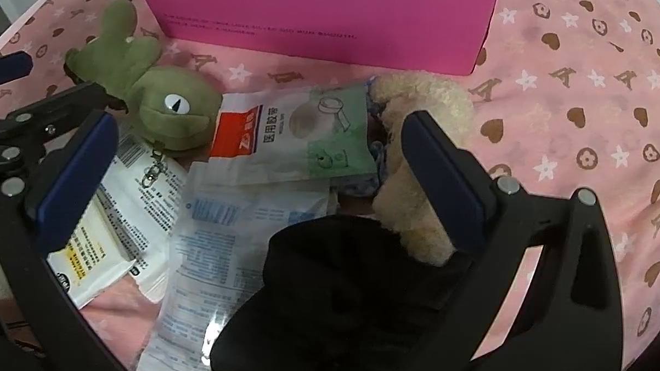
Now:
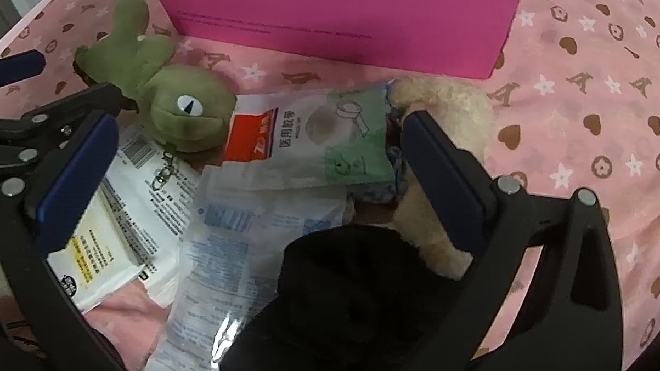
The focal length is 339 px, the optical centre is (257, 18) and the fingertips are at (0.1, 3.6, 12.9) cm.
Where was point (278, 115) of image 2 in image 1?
[262, 112]
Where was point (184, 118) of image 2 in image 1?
[172, 116]
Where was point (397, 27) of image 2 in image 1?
[379, 26]
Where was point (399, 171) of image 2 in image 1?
[381, 165]
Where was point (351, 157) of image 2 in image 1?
[333, 151]
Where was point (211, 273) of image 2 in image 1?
[200, 266]
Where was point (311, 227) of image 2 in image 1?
[295, 219]
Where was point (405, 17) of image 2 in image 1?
[385, 16]
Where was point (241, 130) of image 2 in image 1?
[227, 127]
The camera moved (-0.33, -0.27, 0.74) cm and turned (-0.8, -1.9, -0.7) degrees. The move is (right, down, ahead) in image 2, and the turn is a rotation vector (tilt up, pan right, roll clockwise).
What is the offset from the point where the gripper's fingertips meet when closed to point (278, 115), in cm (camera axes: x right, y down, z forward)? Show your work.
Same point in image 1: (262, 112)
Lens distortion: small
Without the rotation = (262, 112) rotated by (0.8, 1.9, 0.7) degrees = (272, 107)
Shift in y = 107 - 115 = -8 px, too small to triangulate
Depth by eye ≈ 19.3 cm
Right of the camera ≈ 1.2 cm
Down from the camera ≈ 5.7 cm
Offset = (right, down, depth) - fingertips = (1.2, 5.7, 19.3) - (0.1, 3.6, 12.9) = (1.1, 2.1, 6.4) cm
Between the fingers? no
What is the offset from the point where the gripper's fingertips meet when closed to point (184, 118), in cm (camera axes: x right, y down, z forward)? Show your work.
Same point in image 1: (172, 116)
Lens distortion: small
Without the rotation = (172, 116) rotated by (0.8, 1.9, 0.7) degrees = (183, 109)
Shift in y = 109 - 118 = -9 px, too small to triangulate
Depth by eye ≈ 18.9 cm
Right of the camera ≈ -4.2 cm
Down from the camera ≈ 5.9 cm
Offset = (right, down, depth) - fingertips = (-4.2, 5.9, 18.9) - (0.1, 3.6, 12.9) = (-4.3, 2.3, 6.0) cm
Between the fingers? no
